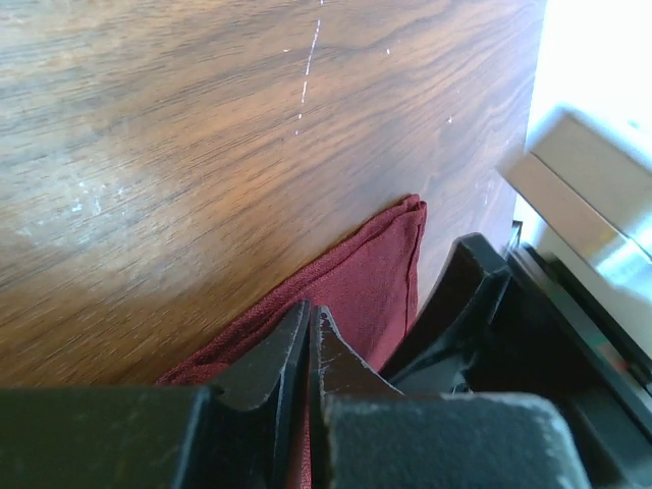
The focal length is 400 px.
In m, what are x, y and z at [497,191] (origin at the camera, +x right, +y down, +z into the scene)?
(0.198, -0.068, 0.475)

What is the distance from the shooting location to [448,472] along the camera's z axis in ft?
0.098

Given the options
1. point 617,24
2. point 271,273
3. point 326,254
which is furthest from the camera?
point 617,24

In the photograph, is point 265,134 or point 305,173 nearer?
point 265,134

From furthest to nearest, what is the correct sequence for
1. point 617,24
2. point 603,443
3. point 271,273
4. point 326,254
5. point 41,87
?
point 617,24, point 326,254, point 271,273, point 603,443, point 41,87

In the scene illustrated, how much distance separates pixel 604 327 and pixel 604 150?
0.217ft

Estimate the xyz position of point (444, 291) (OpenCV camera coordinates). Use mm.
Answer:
(46, 18, 164)

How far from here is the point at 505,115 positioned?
42.3cm

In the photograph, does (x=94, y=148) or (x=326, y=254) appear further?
(x=326, y=254)

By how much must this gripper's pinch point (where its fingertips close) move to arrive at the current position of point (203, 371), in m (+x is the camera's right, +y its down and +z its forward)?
(-0.029, 0.011, -0.035)

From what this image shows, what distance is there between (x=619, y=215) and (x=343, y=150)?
0.325 feet

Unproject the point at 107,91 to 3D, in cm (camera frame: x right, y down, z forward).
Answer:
(-4.5, -3.1, 7.8)

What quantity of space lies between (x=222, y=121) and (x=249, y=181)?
20 mm

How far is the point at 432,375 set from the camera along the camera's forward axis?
0.184 metres

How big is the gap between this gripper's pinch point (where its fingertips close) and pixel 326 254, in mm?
27

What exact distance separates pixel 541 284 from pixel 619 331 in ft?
0.087

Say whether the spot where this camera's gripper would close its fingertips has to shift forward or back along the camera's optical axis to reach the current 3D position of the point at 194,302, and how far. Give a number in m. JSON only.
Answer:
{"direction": "back", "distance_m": 0.039}

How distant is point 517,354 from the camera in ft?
0.506

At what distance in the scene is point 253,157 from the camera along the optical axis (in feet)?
0.382

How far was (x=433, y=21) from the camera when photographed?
20.8 cm

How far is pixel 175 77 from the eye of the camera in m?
0.090

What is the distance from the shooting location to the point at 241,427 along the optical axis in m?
0.048

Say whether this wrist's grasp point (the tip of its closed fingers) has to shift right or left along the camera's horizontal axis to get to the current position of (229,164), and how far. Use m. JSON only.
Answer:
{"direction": "left", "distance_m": 0.020}

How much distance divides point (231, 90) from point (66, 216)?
0.170 ft

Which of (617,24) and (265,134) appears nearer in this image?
(265,134)

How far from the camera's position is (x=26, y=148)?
6.9 centimetres

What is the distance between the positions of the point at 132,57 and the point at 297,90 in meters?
0.056
